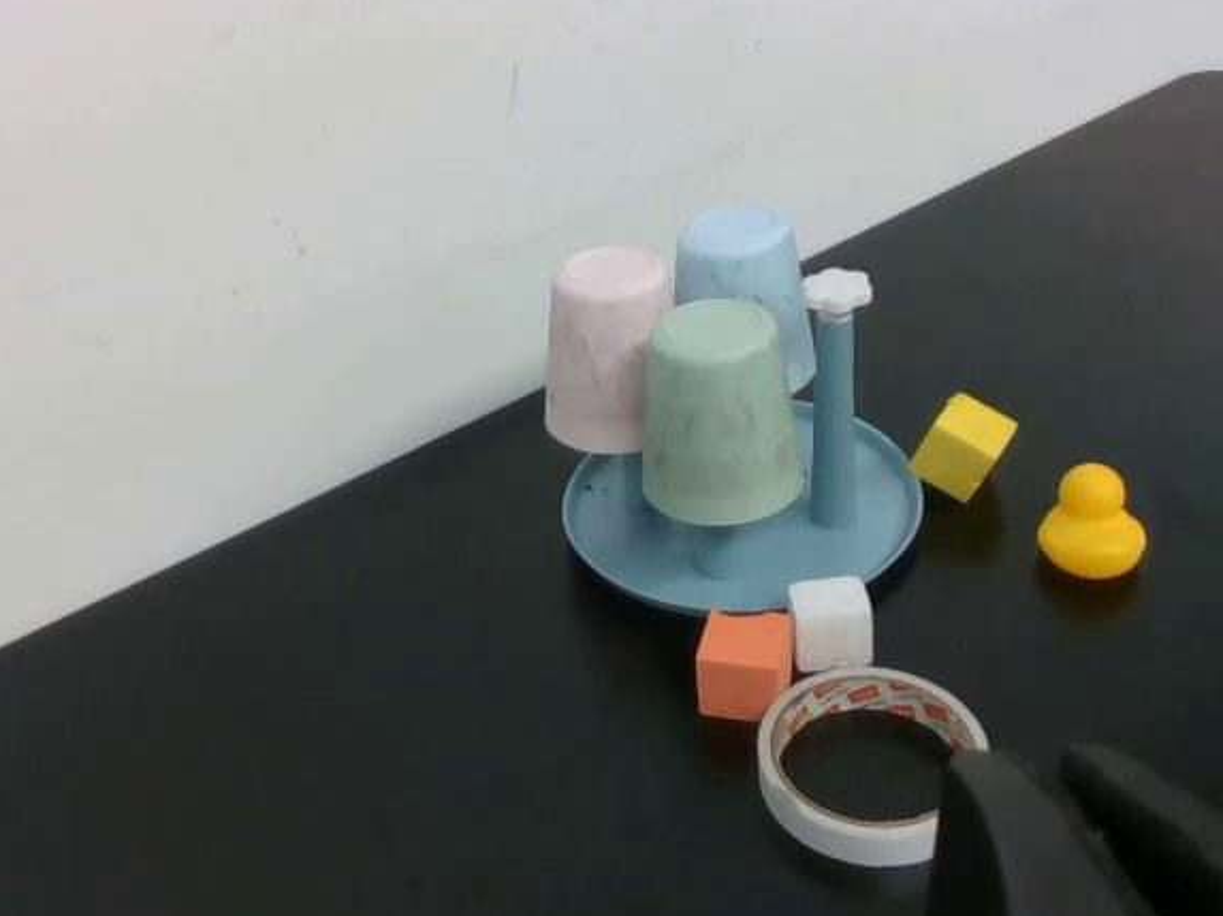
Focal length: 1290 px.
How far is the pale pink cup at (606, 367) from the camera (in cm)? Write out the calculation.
True size ≈ 10.7 cm
Endpoints: (601, 454), (614, 247)
Apparent size = √((614 − 601)² + (454 − 247)²) = 207 px
Depth = focal length × true size / apparent size = 1290 × 10.7 / 207 = 66.7 cm
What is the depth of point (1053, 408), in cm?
77.9
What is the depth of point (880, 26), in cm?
91.5
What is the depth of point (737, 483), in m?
0.599
